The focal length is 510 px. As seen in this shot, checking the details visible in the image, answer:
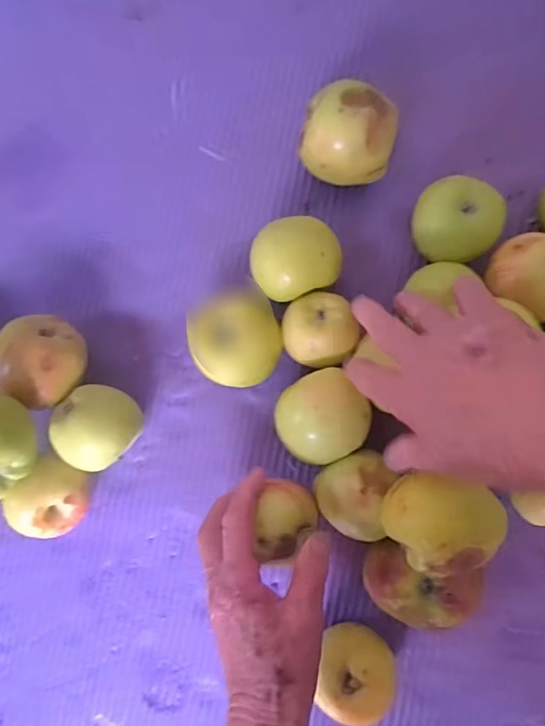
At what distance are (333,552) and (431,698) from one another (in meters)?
0.125

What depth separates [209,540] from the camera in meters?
0.336

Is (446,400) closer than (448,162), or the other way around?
(446,400)

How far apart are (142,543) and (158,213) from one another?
10.68 inches

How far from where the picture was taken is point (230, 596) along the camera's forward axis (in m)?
0.294

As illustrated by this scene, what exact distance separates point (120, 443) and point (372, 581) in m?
0.201

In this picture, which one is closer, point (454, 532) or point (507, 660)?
point (454, 532)

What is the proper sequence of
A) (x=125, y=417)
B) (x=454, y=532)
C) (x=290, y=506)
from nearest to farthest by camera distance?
(x=454, y=532) < (x=290, y=506) < (x=125, y=417)

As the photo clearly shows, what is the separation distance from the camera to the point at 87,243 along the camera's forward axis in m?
0.429

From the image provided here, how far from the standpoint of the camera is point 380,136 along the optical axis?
1.131 ft

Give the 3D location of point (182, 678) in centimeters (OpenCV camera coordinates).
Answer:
(-7.1, 24.9, 40.0)

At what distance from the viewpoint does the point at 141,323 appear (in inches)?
16.60

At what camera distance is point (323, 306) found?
13.90 inches

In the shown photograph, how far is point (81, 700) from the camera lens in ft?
1.344

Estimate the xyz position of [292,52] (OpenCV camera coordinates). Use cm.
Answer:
(1.6, -25.2, 41.1)

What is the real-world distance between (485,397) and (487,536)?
0.377 ft

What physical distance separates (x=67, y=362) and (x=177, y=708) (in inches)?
11.24

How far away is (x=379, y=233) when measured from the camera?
1.304ft

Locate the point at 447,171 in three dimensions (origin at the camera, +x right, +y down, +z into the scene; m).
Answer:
(0.136, -0.149, 0.396)

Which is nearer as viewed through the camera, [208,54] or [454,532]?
[454,532]

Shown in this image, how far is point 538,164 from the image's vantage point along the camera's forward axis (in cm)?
39.0

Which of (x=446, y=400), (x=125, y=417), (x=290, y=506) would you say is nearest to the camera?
(x=446, y=400)

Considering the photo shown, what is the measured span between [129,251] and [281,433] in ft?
0.673
